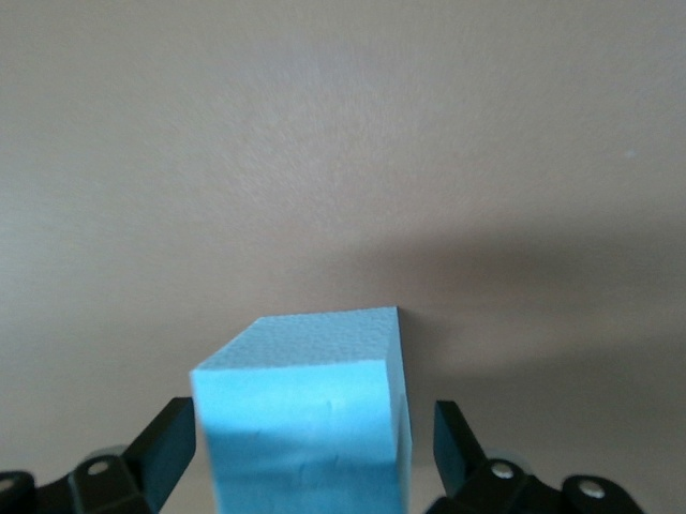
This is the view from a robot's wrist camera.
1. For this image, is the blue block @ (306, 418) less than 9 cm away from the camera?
No
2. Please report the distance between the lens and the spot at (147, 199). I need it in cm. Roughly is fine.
18 cm
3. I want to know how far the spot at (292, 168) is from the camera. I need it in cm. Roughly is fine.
17 cm
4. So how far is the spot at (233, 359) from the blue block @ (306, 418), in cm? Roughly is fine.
3 cm
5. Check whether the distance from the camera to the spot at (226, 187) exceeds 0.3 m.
No
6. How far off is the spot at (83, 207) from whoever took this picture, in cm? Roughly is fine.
19 cm
